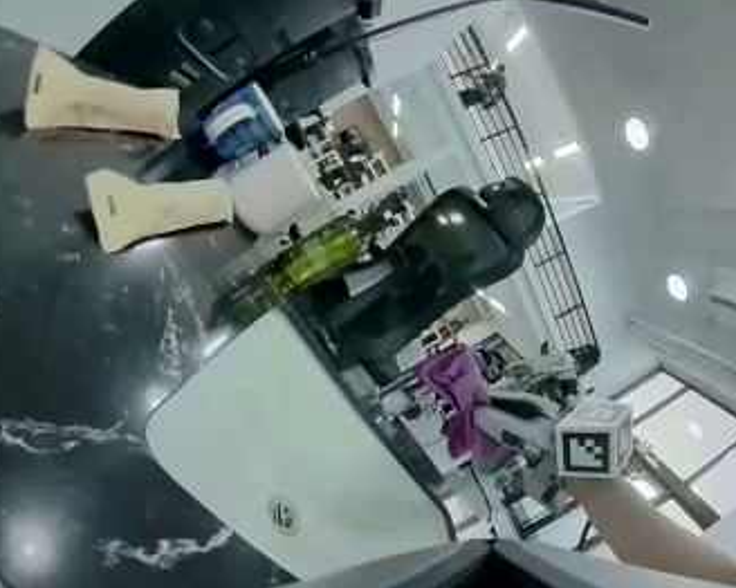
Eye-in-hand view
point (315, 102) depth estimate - 187.5 centimeters
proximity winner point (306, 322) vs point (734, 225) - point (306, 322)
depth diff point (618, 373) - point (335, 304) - 429.0 centimeters
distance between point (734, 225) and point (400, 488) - 569.9 centimeters
